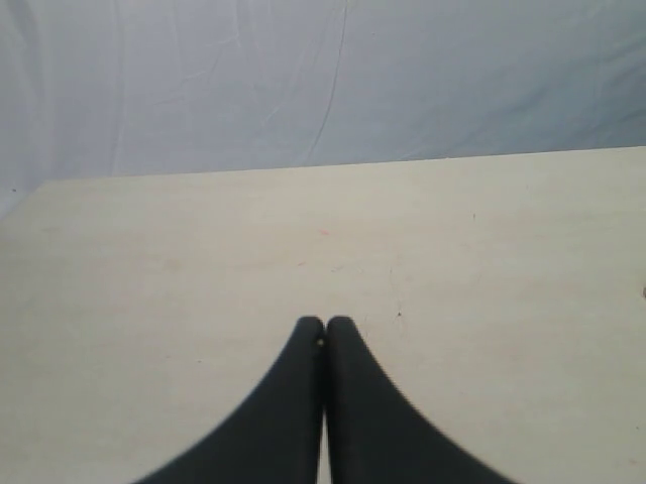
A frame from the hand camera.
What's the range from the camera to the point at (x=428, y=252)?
Around 19.3 inches.
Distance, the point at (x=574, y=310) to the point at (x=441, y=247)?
Around 5.2 inches.
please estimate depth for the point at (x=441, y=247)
Approximately 19.5 inches.
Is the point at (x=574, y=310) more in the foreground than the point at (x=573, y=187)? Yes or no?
Yes.
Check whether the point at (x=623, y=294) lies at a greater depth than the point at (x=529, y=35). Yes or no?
No.
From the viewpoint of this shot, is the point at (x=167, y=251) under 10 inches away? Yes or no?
No.
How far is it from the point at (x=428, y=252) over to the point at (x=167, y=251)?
I'd say 10.7 inches.
